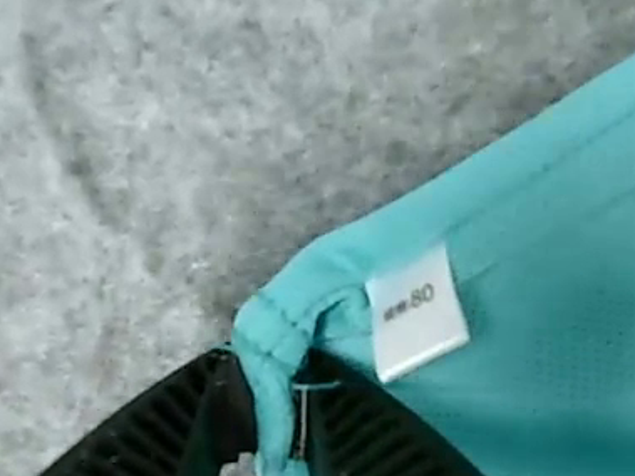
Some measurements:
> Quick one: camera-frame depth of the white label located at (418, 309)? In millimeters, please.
Somewhere near 111mm.
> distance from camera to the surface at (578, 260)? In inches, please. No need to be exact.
The surface at (578, 260) sits about 5in away.
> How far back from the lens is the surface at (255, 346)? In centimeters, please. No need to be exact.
Approximately 11cm.
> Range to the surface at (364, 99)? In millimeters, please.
Depth: 101mm.
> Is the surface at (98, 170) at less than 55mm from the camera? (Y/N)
N
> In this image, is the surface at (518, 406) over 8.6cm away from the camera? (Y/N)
Y
